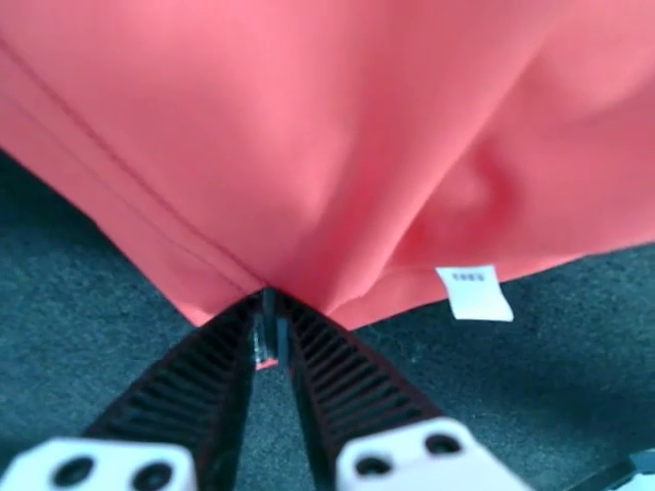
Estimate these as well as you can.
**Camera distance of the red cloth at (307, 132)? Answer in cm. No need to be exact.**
Around 12 cm.

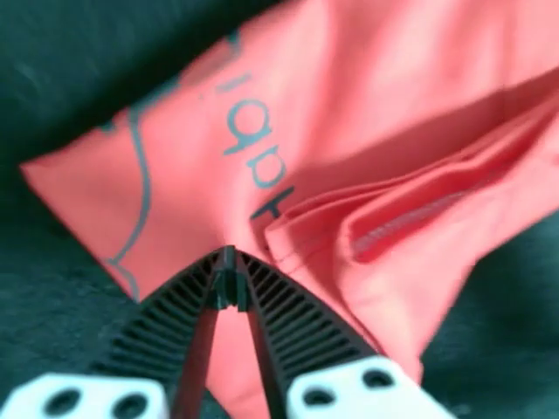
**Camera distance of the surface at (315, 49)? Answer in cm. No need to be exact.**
Around 14 cm.

